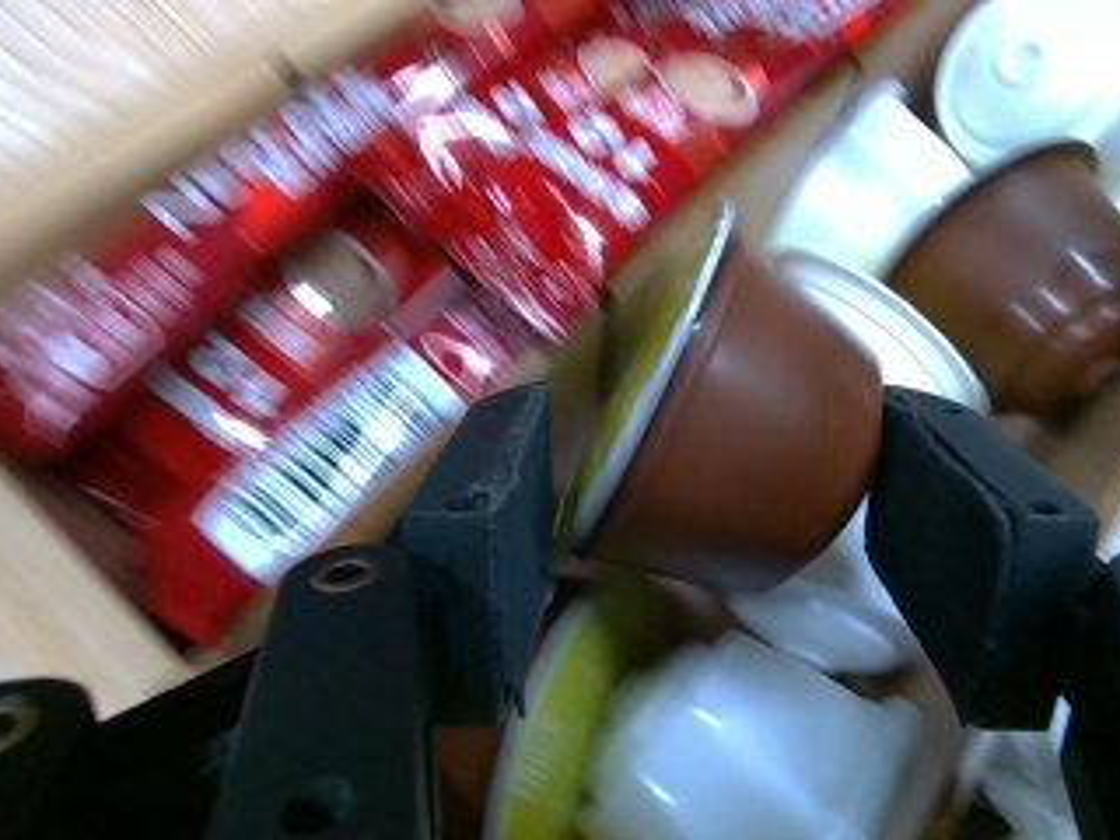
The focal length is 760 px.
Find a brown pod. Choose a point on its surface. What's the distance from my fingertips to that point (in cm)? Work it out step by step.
Where the fingertips would meet: pixel (710, 464), depth ~ 11.2 cm
Brown pod: pixel (1030, 274), depth ~ 12.6 cm
Ahead = object depth - fingertip depth = 12.6 - 11.2 = 1.4 cm
Right of the fingertips ~ 5.4 cm
Down from the fingertips ~ -3.1 cm
Distance = sqrt(ahead**2 + right**2 + down**2) = sqrt(1.4**2 + 5.4**2 + (-3.1)**2) = 6.4 cm
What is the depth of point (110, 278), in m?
0.10
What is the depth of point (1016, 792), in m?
0.09
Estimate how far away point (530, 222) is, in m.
0.10
